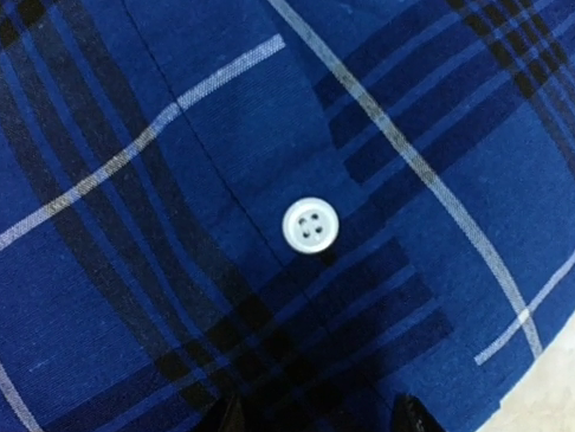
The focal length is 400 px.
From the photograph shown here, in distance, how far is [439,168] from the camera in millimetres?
89

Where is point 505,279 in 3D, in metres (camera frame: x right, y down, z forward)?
(0.052, 0.016, 0.086)

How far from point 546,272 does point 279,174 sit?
72 millimetres

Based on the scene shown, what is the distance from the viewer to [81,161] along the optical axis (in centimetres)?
8.0

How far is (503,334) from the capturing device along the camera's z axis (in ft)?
0.280

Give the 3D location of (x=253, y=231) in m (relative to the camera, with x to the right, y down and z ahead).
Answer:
(-0.007, 0.003, 0.082)

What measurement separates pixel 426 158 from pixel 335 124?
0.023 m

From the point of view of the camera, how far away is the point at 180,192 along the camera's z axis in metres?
0.081

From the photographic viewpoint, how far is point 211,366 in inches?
3.26

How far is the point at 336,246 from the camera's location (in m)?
0.085

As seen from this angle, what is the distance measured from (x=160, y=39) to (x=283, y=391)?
0.083 meters

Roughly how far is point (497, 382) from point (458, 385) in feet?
0.040

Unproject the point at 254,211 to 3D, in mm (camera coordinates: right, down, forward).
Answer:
(-7, -1, 82)

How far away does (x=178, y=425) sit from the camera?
8.0cm

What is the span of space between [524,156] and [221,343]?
0.283 feet

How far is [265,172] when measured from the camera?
82 millimetres

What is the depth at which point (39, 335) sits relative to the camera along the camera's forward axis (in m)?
0.075

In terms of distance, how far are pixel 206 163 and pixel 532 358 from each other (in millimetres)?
95
